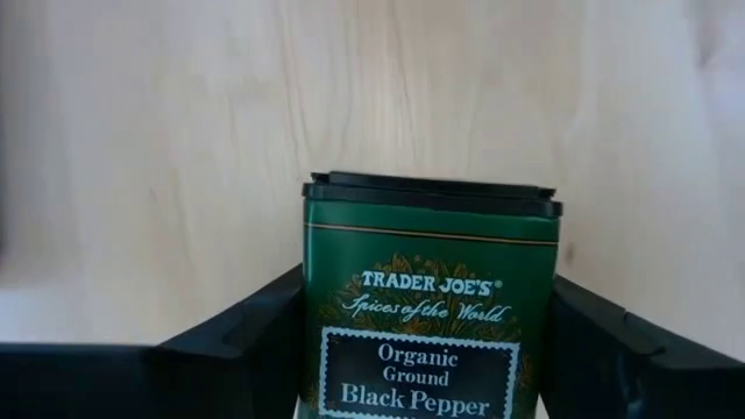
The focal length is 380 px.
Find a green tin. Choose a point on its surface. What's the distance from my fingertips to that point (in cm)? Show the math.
Where the fingertips would meet: at (410, 279), depth ~ 11.0 cm
Green tin: at (431, 250), depth ~ 7.7 cm
Forward = object depth - fingertip depth = 7.7 - 11.0 = -3.3 cm
Right of the fingertips ~ 0.1 cm
Down from the fingertips ~ -1.2 cm
Straight-line distance = sqrt(forward**2 + right**2 + down**2) = sqrt((-3.3)**2 + 0.1**2 + (-1.2)**2) = 3.5 cm
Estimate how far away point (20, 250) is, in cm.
14.9
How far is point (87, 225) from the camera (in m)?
0.14
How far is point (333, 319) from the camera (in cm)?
7.9
